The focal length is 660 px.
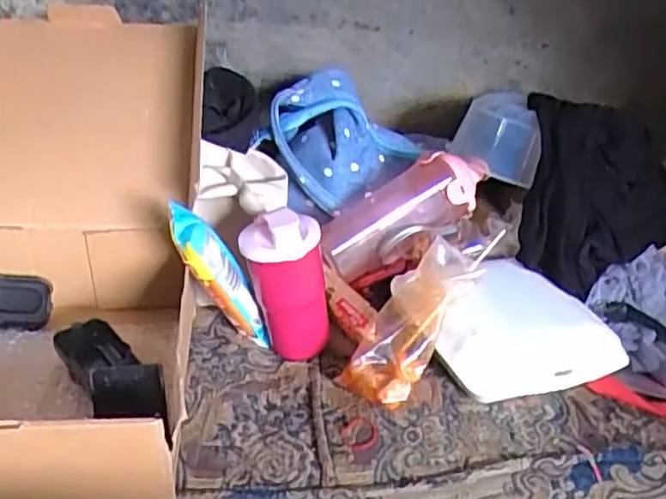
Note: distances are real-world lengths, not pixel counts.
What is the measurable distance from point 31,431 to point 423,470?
0.30 meters

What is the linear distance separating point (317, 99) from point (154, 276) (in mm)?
302

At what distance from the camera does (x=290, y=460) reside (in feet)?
1.78

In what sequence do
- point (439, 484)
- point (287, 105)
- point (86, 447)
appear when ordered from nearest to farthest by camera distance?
1. point (86, 447)
2. point (439, 484)
3. point (287, 105)

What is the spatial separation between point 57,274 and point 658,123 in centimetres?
93.1

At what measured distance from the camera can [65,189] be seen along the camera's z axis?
2.489 ft

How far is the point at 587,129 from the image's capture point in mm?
717

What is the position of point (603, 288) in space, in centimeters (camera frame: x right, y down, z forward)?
(28.1, 4.0, 68.9)

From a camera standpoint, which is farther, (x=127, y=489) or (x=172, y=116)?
(x=172, y=116)

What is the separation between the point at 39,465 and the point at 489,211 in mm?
554

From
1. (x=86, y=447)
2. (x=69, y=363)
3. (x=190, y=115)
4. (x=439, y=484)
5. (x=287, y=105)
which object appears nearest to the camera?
(x=86, y=447)

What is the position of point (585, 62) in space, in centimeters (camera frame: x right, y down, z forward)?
(40.0, -29.7, 105.2)

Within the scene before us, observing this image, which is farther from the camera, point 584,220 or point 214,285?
point 584,220

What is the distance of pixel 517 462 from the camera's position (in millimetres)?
548

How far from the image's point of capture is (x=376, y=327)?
0.63 meters

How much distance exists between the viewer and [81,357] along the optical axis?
60.8 cm

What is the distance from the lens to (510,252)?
0.74 meters

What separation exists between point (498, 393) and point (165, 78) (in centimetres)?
44.5

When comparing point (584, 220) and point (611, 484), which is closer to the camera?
point (611, 484)

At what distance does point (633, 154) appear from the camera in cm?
67.4

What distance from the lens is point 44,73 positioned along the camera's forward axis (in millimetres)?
736

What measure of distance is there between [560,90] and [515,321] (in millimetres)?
591

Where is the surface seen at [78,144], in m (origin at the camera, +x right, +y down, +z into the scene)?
(-0.285, -0.118, 0.743)
